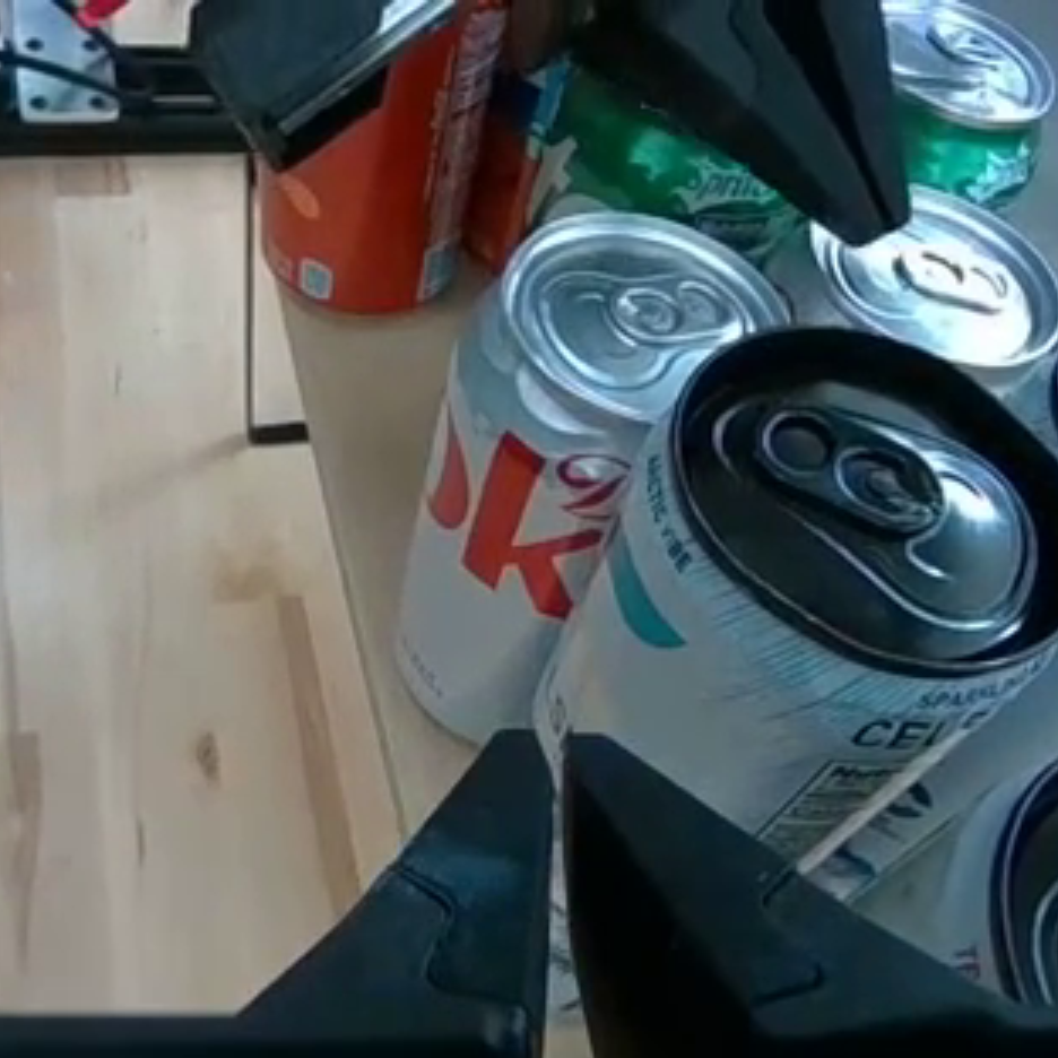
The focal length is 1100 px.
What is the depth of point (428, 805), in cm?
26.7
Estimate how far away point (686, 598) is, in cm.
12.9
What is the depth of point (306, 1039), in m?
0.035
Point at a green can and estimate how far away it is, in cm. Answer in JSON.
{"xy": [971, 69], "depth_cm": 26.1}
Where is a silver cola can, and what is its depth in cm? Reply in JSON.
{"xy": [625, 293], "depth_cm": 20.0}
